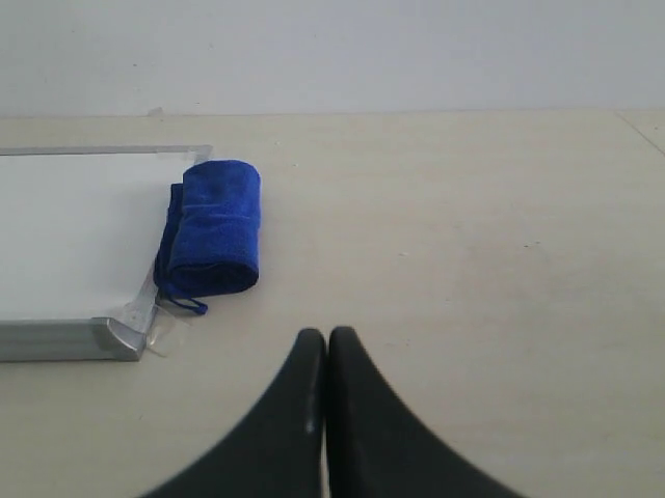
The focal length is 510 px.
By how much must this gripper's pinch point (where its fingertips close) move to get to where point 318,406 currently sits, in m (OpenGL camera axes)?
(-0.002, 0.002, 0.035)

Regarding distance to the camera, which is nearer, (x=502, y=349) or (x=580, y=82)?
(x=502, y=349)

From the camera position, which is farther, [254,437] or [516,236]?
[516,236]

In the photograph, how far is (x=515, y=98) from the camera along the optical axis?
657mm

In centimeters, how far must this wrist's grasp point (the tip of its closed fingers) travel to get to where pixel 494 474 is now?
20.2

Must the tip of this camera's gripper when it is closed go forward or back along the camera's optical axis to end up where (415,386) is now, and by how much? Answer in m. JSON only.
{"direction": "forward", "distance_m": 0.199}

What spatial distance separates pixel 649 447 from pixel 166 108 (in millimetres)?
603

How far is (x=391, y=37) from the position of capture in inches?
23.91

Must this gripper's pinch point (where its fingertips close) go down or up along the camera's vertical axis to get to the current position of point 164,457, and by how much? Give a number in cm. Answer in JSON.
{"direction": "down", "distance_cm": 9.4}

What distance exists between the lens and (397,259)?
42.0 cm

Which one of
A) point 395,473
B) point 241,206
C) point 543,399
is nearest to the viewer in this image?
point 395,473

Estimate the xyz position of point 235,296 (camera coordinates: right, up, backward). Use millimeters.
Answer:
(-72, -52, -387)

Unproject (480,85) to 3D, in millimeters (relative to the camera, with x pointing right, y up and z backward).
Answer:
(187, 179, -645)

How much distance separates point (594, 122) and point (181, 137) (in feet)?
1.645

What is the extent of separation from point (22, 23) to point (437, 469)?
2.276ft

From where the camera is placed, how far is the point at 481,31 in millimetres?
605

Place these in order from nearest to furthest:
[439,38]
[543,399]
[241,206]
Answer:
1. [543,399]
2. [241,206]
3. [439,38]

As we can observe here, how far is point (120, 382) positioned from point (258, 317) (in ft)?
0.318

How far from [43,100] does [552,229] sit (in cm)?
61.2

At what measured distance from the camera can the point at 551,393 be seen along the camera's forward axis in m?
0.314

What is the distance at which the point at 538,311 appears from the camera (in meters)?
0.371

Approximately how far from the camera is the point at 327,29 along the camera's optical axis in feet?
1.970

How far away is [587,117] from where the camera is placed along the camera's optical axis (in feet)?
2.113

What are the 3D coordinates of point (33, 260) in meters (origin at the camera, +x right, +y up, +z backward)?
(-0.241, -0.027, -0.419)

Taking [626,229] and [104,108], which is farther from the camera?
[104,108]

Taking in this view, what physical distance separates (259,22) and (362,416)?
0.586 metres

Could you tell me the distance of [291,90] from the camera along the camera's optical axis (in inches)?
25.41
